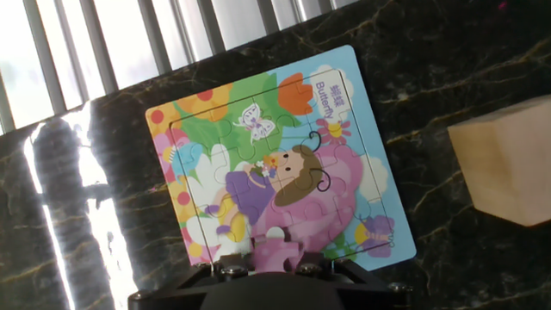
What is the distance between the camera and pixel (535, 62)?
Answer:
10.2 inches
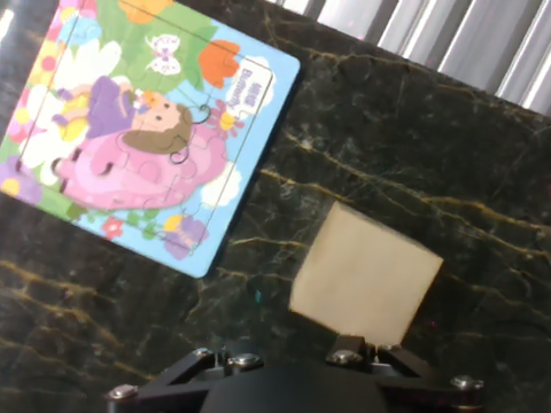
What is the distance between the camera and pixel (146, 20)?
Answer:
12.6 inches
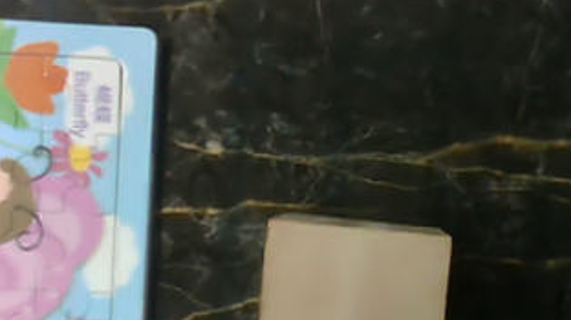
What is the distance between the camera and pixel (138, 262)?
Answer:
12.9 inches
